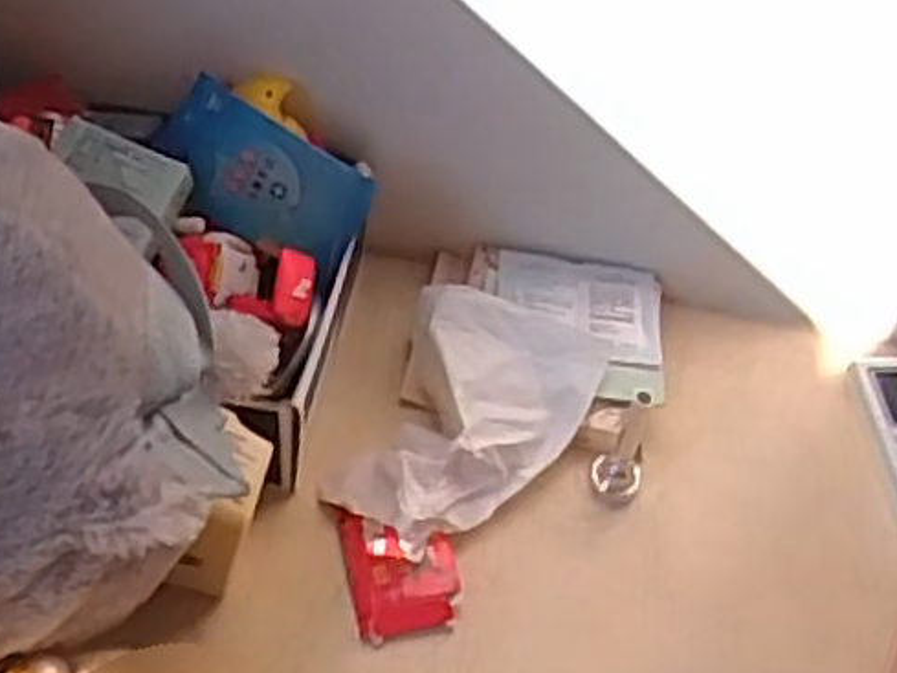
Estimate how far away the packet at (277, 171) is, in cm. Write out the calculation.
Edge pixels: (168, 116), (357, 239)
Real size ≈ 12.4 cm
Size in pixels = √((357 - 168)² + (239 - 116)²) = 225 px
Focal length ≈ 1230 px
Distance = focal length · real size / size in pixels = 1230 · 12.4 / 225 = 67.8 cm
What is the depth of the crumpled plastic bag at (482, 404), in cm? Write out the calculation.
Edge pixels: (530, 310), (407, 541)
Real size ≈ 14.7 cm
Size in pixels = √((530 - 407)² + (541 - 310)²) = 262 px
Distance = focal length · real size / size in pixels = 1230 · 14.7 / 262 = 69.0 cm
